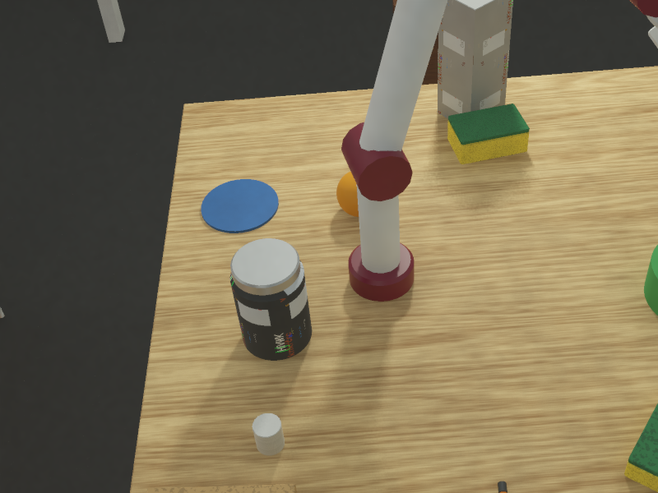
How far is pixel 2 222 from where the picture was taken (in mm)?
2543

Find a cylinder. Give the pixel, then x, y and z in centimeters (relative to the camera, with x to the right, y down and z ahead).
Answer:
(268, 434), at (-6.1, 18.9, 90.8)

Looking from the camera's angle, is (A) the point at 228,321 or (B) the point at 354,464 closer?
(B) the point at 354,464

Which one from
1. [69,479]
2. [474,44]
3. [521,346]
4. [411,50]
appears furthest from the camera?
[69,479]

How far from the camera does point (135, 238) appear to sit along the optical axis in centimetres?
245.3

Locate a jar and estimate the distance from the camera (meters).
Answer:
[271,299], 0.942 meters

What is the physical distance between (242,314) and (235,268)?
0.055 m

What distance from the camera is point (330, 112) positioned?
4.414 ft

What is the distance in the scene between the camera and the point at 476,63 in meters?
1.211

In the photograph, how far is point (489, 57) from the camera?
122.3 cm

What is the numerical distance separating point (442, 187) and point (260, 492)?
1.686ft

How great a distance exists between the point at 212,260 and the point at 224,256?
15 millimetres

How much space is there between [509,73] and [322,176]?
70.68 inches

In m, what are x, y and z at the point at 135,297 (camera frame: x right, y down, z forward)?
(-0.493, 0.129, 2.298)

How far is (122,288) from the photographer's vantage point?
2.322 metres

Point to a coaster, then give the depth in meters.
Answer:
(239, 205), 1.205 meters

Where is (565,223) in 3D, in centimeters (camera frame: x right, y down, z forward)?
(29.9, -2.9, 114.1)

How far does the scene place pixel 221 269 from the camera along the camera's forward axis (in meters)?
1.127

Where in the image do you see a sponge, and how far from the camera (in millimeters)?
(488, 133), 1217 millimeters

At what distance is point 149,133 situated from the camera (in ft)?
9.155

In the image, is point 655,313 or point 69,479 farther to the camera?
point 69,479
